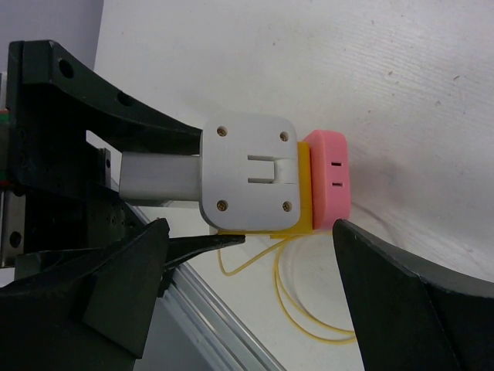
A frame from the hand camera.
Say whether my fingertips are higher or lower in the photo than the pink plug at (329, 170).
Lower.
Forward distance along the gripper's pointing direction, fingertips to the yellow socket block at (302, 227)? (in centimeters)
Approximately 1.8 cm.
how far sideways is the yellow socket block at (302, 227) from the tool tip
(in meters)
Right by 0.031 m.
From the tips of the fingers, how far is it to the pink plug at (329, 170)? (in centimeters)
Approximately 6.4 cm.
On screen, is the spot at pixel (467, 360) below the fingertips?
Yes.
